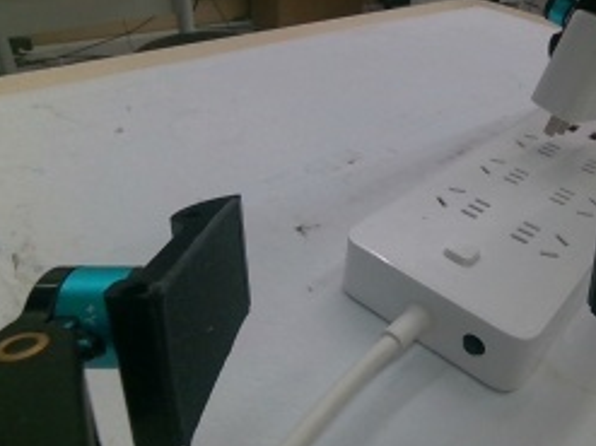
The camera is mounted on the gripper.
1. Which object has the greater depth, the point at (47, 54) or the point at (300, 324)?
the point at (47, 54)
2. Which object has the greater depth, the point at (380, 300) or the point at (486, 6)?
the point at (486, 6)
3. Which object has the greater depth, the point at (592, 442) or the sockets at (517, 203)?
the sockets at (517, 203)
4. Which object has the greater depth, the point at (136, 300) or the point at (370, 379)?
the point at (370, 379)
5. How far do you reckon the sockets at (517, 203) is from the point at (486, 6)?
55.2 centimeters
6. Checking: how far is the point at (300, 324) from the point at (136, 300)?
15.0 centimeters
